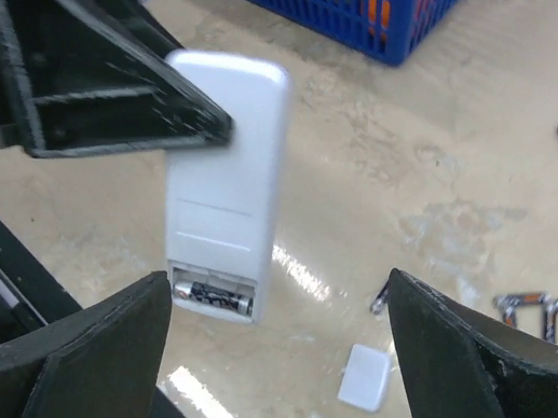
Guess how far the spot at (116, 323) is from the lens. Report lengths in cm.
Answer:
9.7 centimeters
Camera-to-spot at (107, 86) range in cm?
Answer:
17.4 centimeters
Okay, the desk at pixel (446, 180) versus the white remote at pixel (225, 180): which one's closer to the camera?
Answer:
The white remote
Which one is less deep in the scene, the spot at (43, 60) or the cover at pixel (367, 377)?
Answer:
The spot at (43, 60)
Depth to the spot at (516, 123), please. Report lengths in cm.
Answer:
42.9 centimeters
